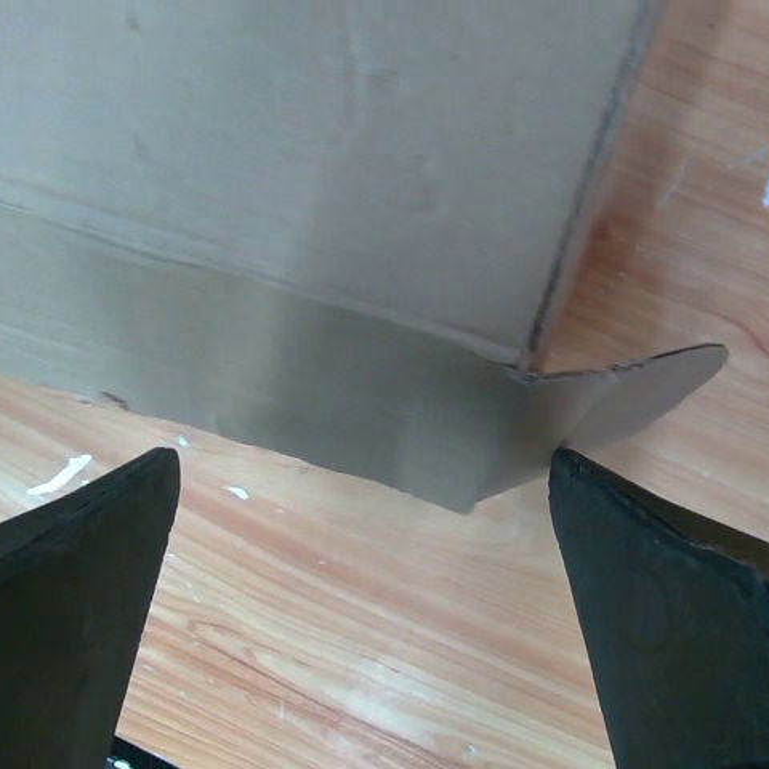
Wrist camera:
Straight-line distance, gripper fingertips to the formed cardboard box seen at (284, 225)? Roughly 59 millimeters.
